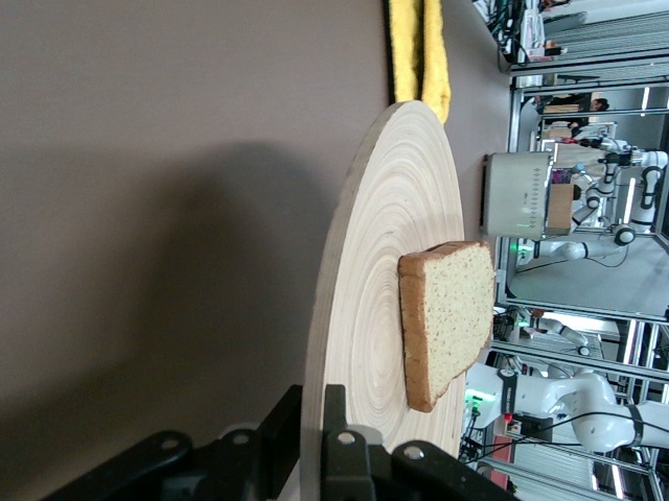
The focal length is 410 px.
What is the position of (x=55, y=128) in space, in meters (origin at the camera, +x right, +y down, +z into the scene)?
(-0.117, -0.052, 0.166)

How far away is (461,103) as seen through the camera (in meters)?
0.846

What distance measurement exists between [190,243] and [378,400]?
144mm

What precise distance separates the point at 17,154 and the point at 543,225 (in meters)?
1.193

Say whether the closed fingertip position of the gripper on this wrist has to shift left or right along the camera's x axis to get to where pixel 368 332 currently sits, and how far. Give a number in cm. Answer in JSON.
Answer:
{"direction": "right", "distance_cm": 2.7}

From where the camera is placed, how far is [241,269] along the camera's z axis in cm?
27.8

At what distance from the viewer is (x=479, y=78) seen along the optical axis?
3.295ft

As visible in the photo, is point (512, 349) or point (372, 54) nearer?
point (372, 54)

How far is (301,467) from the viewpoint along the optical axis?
0.409 ft

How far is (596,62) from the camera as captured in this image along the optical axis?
1425 mm

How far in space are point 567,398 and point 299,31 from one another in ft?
3.826

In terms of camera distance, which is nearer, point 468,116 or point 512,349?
point 468,116

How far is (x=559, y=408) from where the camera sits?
3.600 ft

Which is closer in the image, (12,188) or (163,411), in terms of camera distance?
(12,188)

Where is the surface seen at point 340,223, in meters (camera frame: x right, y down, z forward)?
(0.001, -0.011, 0.140)

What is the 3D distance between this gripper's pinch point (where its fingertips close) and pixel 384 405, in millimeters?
99

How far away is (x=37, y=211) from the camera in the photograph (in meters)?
0.163

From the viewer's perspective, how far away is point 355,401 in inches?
8.05

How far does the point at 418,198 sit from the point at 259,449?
7.78 inches

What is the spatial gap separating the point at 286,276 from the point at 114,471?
0.231 m

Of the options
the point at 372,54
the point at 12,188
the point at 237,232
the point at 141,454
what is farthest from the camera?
the point at 372,54

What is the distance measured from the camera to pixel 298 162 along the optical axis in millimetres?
327

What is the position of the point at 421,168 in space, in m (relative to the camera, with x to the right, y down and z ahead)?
(0.055, -0.056, 0.264)

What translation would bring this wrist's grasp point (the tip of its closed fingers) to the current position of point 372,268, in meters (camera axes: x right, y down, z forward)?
(0.029, -0.055, 0.057)

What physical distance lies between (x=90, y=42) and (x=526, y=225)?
116.8 cm

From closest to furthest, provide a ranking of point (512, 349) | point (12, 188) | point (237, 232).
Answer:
1. point (12, 188)
2. point (237, 232)
3. point (512, 349)

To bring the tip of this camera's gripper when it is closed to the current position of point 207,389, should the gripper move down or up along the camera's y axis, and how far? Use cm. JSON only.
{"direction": "down", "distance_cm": 2.4}
